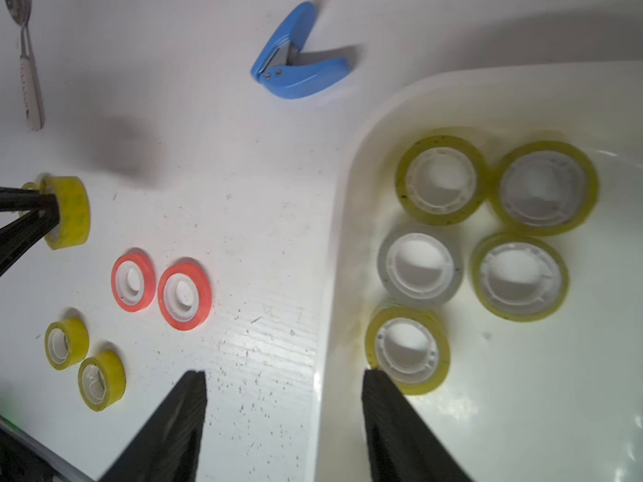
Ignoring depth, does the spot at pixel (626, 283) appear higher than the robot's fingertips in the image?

Yes.

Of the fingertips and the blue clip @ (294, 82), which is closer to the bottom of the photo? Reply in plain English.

The fingertips are closer to the bottom edge than the blue clip @ (294, 82).

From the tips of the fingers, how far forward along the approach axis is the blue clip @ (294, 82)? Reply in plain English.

For the fingertips to be even with the blue clip @ (294, 82), the arm must advance 15.9 cm.

